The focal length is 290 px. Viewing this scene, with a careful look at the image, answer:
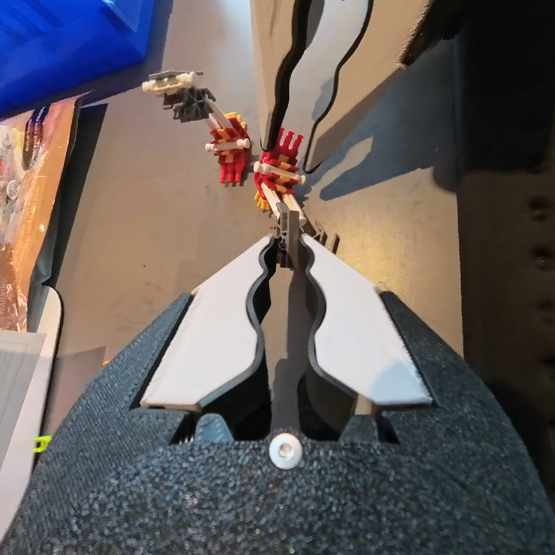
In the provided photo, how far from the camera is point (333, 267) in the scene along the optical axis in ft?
0.352

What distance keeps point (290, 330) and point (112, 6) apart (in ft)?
0.921

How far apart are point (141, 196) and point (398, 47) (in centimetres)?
21.3

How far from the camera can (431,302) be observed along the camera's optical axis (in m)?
0.145

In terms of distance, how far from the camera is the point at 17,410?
0.596ft

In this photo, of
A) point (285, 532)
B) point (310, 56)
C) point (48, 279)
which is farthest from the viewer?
point (48, 279)

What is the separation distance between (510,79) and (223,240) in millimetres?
181

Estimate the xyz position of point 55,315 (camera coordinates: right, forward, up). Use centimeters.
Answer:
(-18.5, 25.2, -3.1)

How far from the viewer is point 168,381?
70mm

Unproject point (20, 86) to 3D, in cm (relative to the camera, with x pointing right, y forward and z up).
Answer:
(-27.4, 31.6, 20.6)

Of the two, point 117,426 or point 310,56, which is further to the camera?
point 310,56

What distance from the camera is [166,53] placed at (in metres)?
0.266

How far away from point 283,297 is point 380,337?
103mm

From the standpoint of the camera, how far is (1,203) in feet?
1.016

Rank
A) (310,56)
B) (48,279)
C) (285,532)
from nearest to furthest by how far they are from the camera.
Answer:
(285,532)
(310,56)
(48,279)

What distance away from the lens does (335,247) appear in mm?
170

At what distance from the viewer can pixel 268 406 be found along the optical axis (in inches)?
6.67

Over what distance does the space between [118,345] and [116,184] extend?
0.457 ft

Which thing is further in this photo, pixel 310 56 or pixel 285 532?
pixel 310 56

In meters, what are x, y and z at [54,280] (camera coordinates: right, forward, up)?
(-0.197, 0.266, -0.002)

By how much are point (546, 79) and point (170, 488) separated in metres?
0.204

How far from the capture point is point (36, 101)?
341mm
